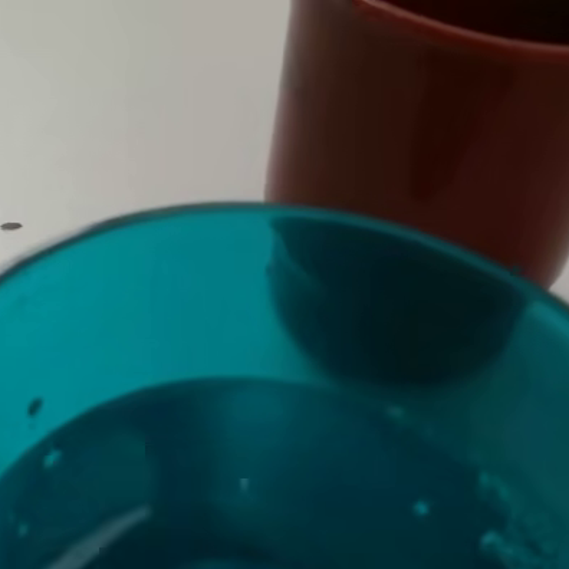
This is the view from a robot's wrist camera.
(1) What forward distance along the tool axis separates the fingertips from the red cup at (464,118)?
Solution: 6.7 centimetres.
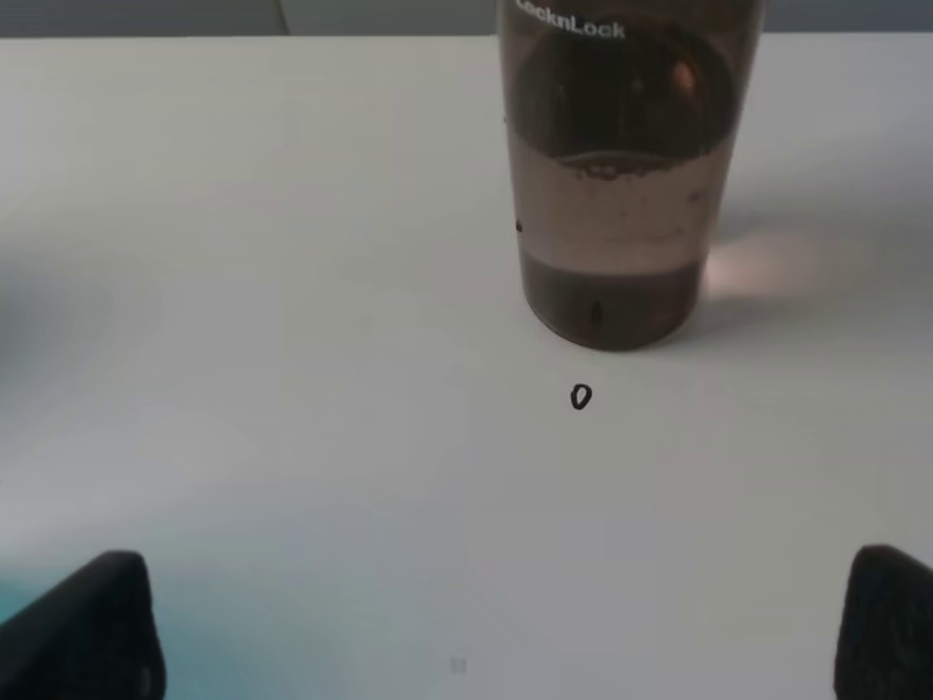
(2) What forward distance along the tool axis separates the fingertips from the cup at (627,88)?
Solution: 14.3 centimetres.
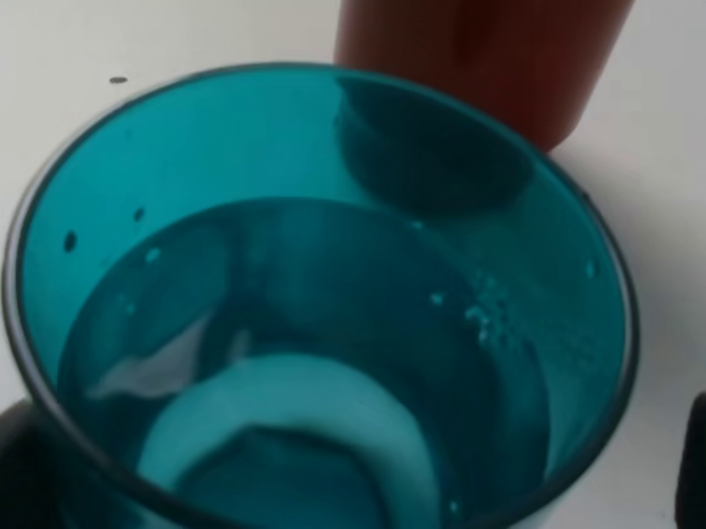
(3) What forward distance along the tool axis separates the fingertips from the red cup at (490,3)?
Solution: 8.9 centimetres.
